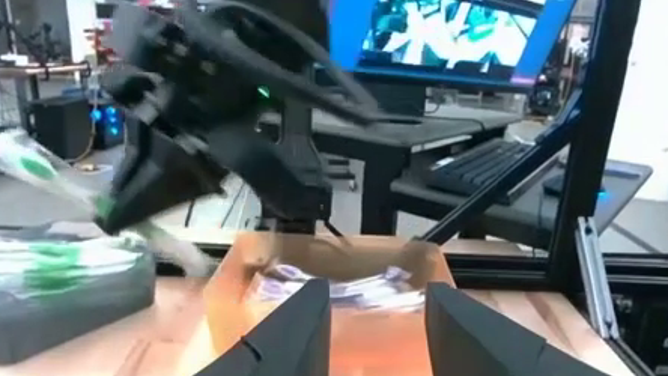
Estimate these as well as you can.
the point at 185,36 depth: 11 inches
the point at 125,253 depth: 21 inches
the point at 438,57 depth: 41 inches
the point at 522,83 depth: 48 inches
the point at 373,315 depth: 18 inches
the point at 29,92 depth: 167 inches
